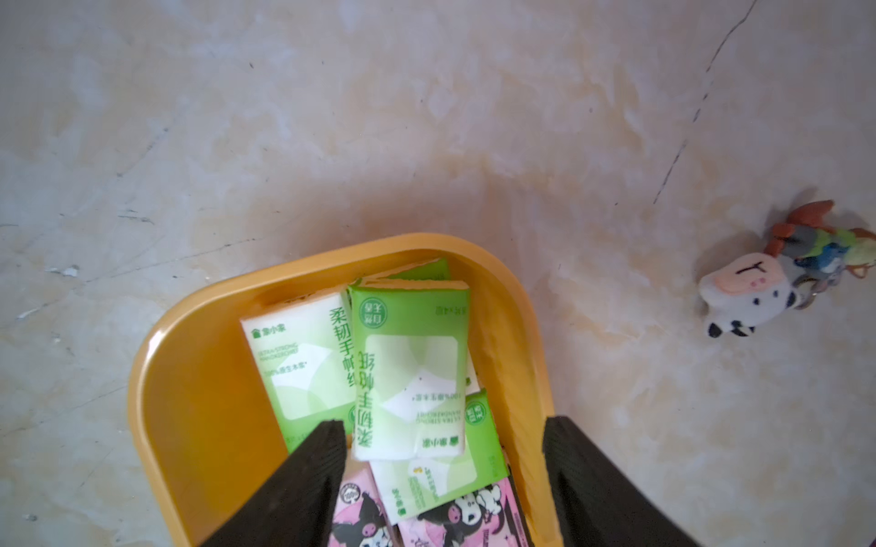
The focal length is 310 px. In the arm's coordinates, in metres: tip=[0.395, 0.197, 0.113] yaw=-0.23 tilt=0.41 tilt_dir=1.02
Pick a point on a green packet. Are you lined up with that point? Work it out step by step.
Green packet: at (410, 368)
Where the gripper would land: (428, 388)
Offset right in the image ≈ -0.007 m
Offset up in the image ≈ 0.009 m
Image right, in the arm's axes = (cos(yaw), sin(yaw)) = (cos(-0.23), sin(-0.23)) = (0.974, -0.228)
Image up, in the arm's axes = (-sin(yaw), cos(yaw)) = (0.228, 0.974)
Move = offset right · image right + offset up · image up = -0.007 · (0.974, -0.228) + 0.009 · (0.228, 0.974) = (-0.005, 0.010) m
Target = tip + move = (0.395, 0.197) + (-0.005, 0.010) = (0.390, 0.207) m
Distance to move = √((-0.005)² + 0.010²) = 0.011 m
Lined up (within 0.02 m)? 0.011 < 0.02, so yes
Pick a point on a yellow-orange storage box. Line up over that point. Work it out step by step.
Yellow-orange storage box: at (189, 332)
Where the gripper would land: (428, 388)
Offset right in the image ≈ -0.096 m
Offset up in the image ≈ 0.025 m
Image right, in the arm's axes = (cos(yaw), sin(yaw)) = (cos(-0.23), sin(-0.23)) = (0.974, -0.228)
Image up, in the arm's axes = (-sin(yaw), cos(yaw)) = (0.228, 0.974)
Move = offset right · image right + offset up · image up = -0.096 · (0.974, -0.228) + 0.025 · (0.228, 0.974) = (-0.088, 0.046) m
Target = tip + move = (0.395, 0.197) + (-0.088, 0.046) = (0.307, 0.243) m
Distance to move = √((-0.088)² + 0.046²) = 0.099 m
Already lined up (within 0.02 m)? 0.099 ≥ 0.02, so no
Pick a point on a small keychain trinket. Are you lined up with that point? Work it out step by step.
Small keychain trinket: at (767, 279)
Where the gripper would land: (428, 388)
Offset right in the image ≈ 0.211 m
Offset up in the image ≈ 0.040 m
Image right, in the arm's axes = (cos(yaw), sin(yaw)) = (cos(-0.23), sin(-0.23)) = (0.974, -0.228)
Image up, in the arm's axes = (-sin(yaw), cos(yaw)) = (0.228, 0.974)
Move = offset right · image right + offset up · image up = 0.211 · (0.974, -0.228) + 0.040 · (0.228, 0.974) = (0.215, -0.009) m
Target = tip + move = (0.395, 0.197) + (0.215, -0.009) = (0.610, 0.188) m
Distance to move = √(0.215² + (-0.009)²) = 0.215 m
Lined up (within 0.02 m)? 0.215 ≥ 0.02, so no
